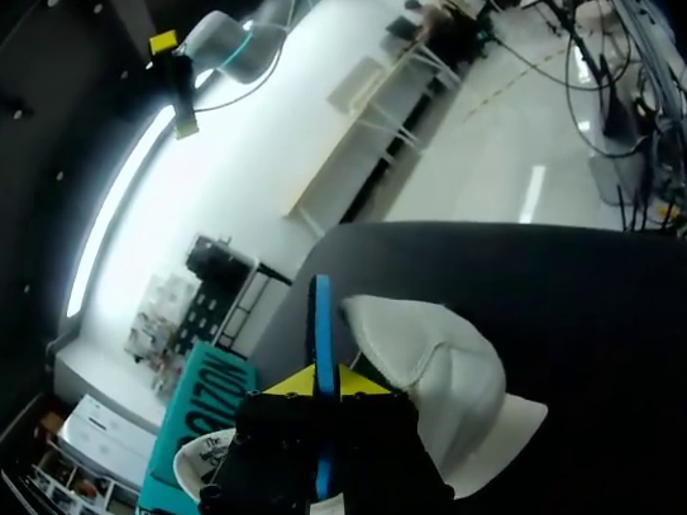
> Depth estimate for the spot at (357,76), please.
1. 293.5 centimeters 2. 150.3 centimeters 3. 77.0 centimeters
1
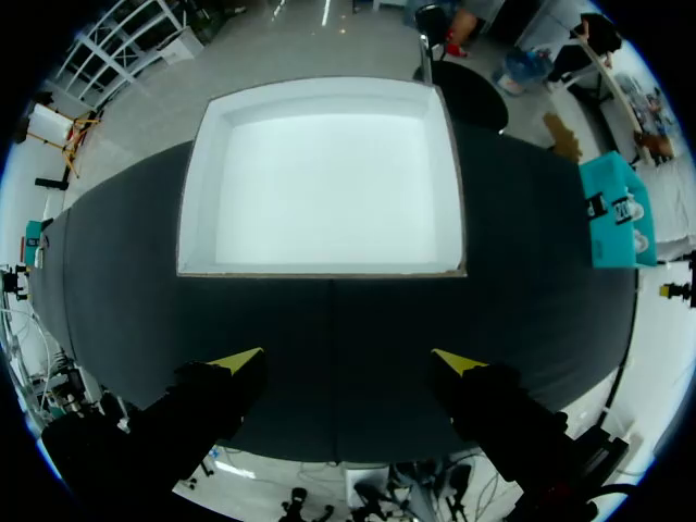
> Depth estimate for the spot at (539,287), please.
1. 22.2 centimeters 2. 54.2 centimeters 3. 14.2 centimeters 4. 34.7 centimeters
4
